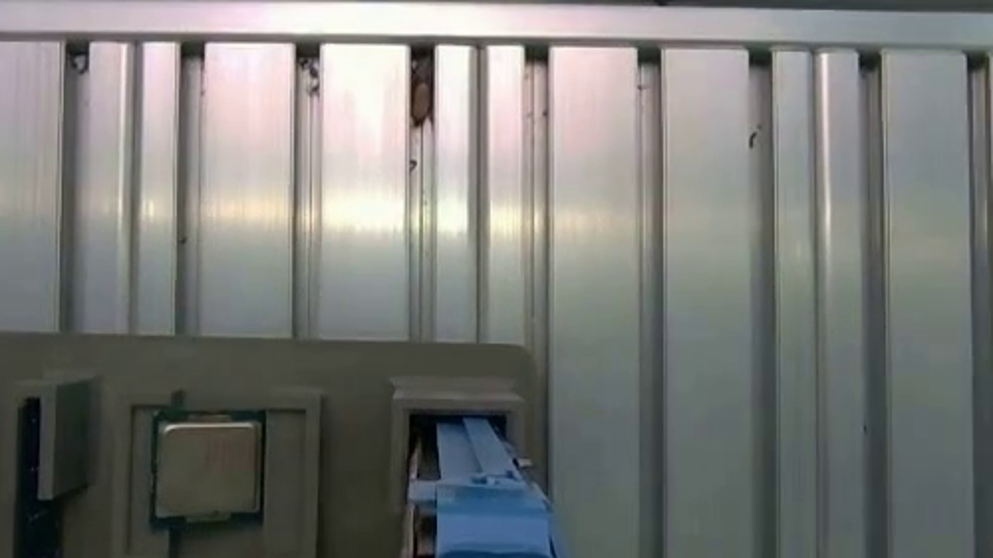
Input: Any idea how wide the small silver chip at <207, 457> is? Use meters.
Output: The physical width of the small silver chip at <207, 457> comes out to 0.032 m.
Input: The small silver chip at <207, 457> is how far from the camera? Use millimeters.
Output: Measured from the camera, the small silver chip at <207, 457> is 251 mm away.
